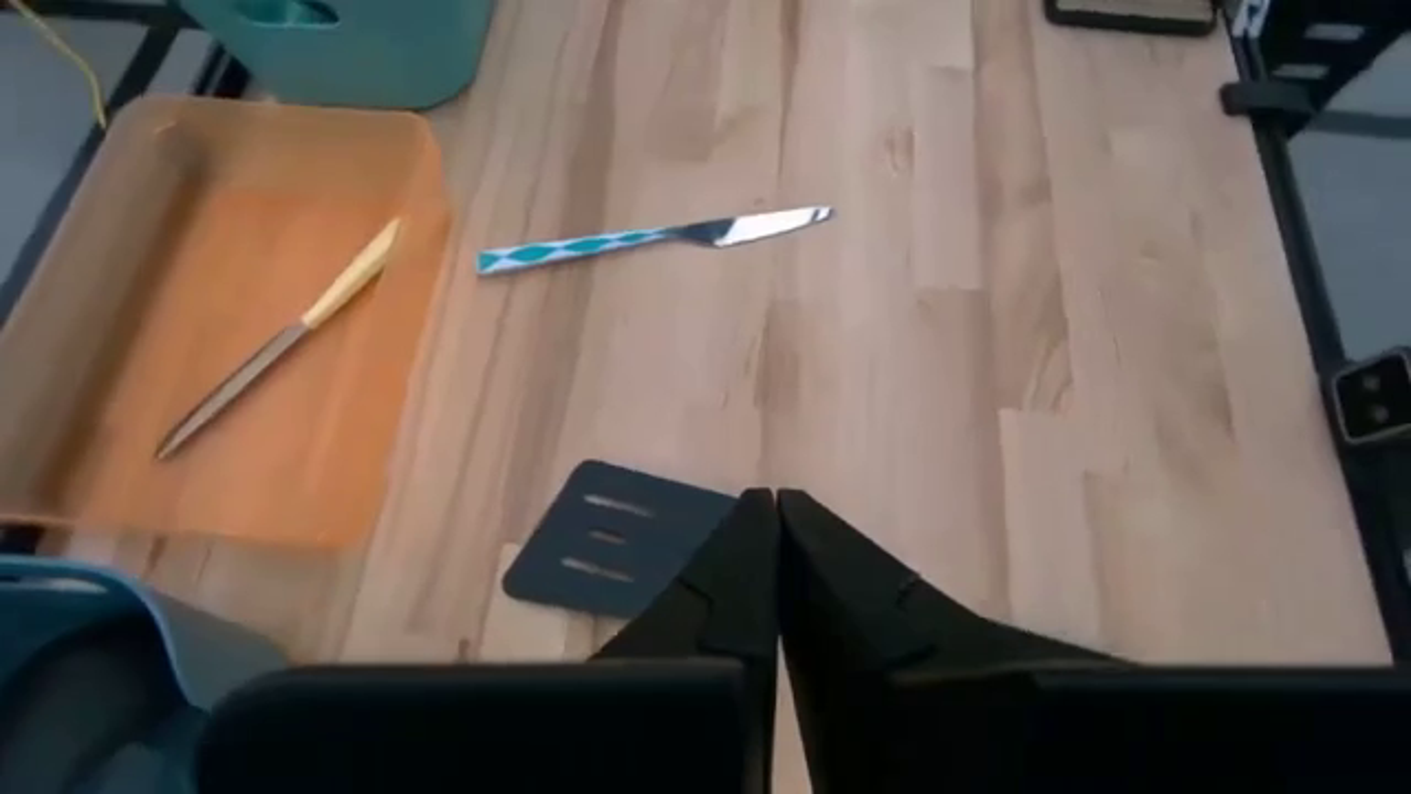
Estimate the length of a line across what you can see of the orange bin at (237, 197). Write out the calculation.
Real size ≈ 25.6 cm
Opposite edges: (203, 533), (237, 102)
Size in the image = √((237 − 203)² + (533 − 102)²) = 432 px
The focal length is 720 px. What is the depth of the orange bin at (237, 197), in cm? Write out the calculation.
Distance = focal length × real size / size in the image = 720 × 25.6 / 432 = 42.7 cm
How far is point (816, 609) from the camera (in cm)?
7.7
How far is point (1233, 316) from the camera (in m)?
0.442
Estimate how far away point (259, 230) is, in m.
0.460
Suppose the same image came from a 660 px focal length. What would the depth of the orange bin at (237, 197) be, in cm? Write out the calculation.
Distance = focal length × real size / size in the image = 660 × 25.6 / 432 = 39.1 cm
